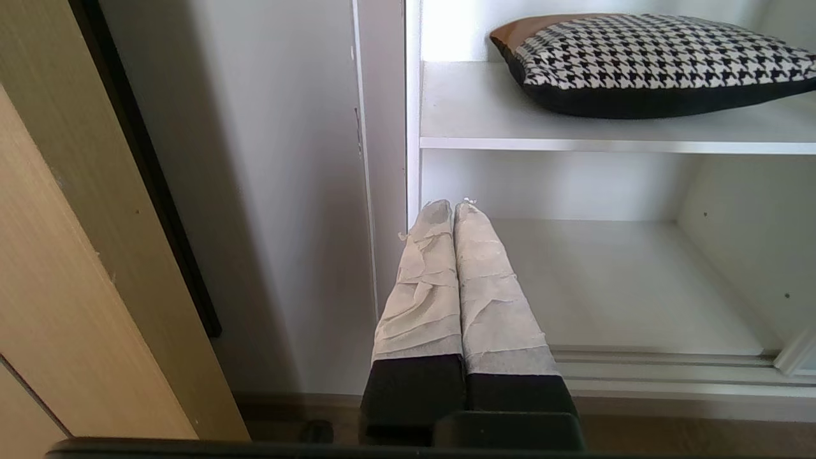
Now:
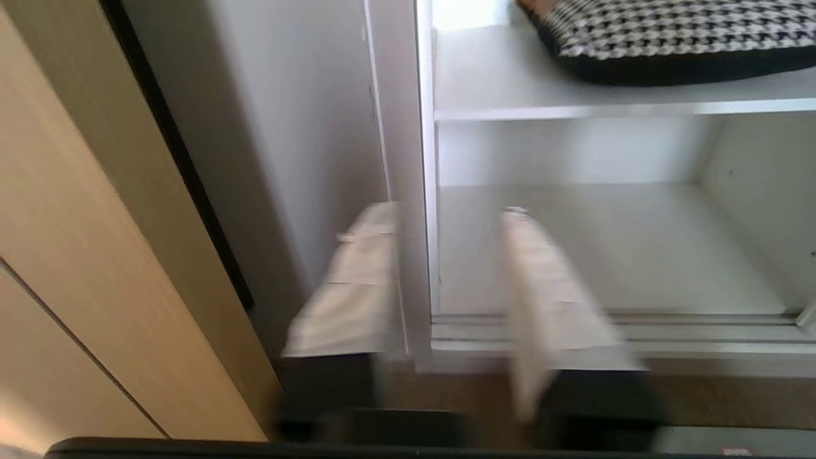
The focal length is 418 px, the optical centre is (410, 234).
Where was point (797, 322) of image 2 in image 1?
[774, 364]
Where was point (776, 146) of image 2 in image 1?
[747, 189]
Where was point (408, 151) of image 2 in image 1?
[393, 178]
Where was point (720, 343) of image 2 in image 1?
[700, 383]
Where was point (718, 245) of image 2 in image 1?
[694, 284]
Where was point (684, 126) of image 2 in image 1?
[657, 164]
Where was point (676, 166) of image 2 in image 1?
[652, 205]
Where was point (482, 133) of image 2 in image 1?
[465, 164]
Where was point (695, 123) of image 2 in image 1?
[668, 161]
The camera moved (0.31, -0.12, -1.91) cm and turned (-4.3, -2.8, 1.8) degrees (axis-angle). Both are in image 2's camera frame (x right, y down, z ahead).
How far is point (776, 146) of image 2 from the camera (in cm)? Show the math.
Same point in image 1: (747, 189)
Lens distortion: small
With the camera's turn undone = (747, 189) rotated by (4.3, 2.8, -1.8) degrees = (784, 143)
Disparity in x = 784 − 776 = 8 px, too small to triangulate
Estimated depth ≈ 90.4 cm
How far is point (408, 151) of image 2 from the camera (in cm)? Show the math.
Same point in image 1: (393, 178)
Lens distortion: small
With the camera's turn undone = (393, 178) rotated by (4.3, 2.8, -1.8) degrees = (411, 146)
Disparity in y = 146 − 151 = -5 px, too small to triangulate
Estimated depth ≈ 49.7 cm
